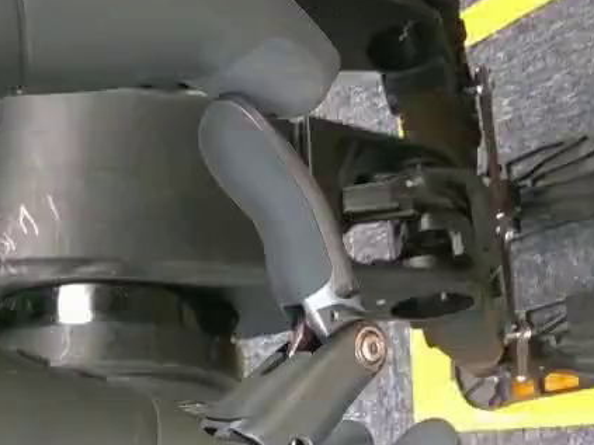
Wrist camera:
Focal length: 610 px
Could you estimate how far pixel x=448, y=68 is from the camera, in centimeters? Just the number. 43.0
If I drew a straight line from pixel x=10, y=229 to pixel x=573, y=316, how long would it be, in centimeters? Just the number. 56.3
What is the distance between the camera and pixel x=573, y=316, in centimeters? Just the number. 62.6
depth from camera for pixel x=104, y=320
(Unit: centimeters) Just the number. 24.7
